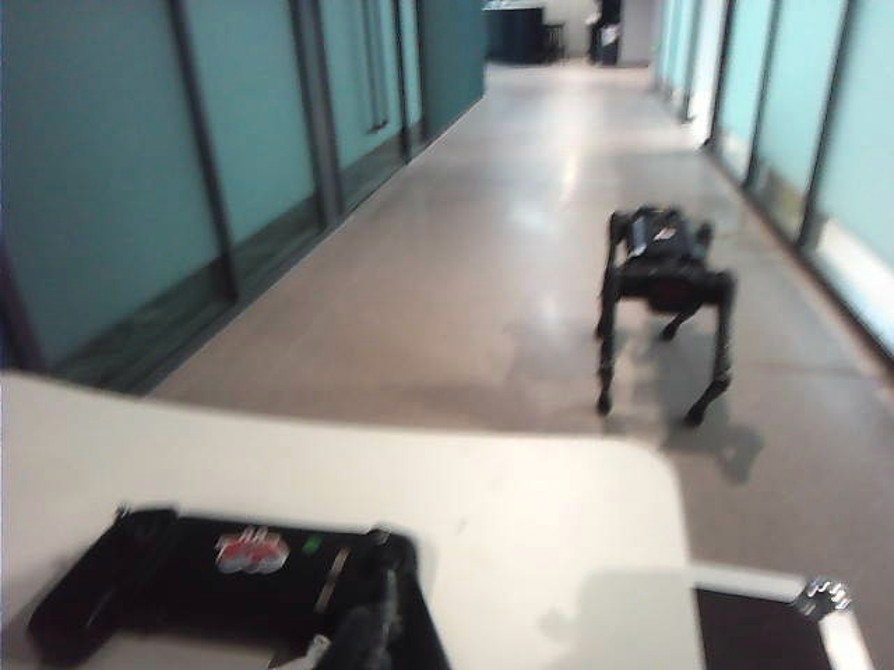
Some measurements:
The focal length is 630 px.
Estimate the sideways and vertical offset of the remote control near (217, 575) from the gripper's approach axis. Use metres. 0.145 m left, then 0.259 m down
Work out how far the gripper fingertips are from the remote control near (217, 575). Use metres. 0.357 m
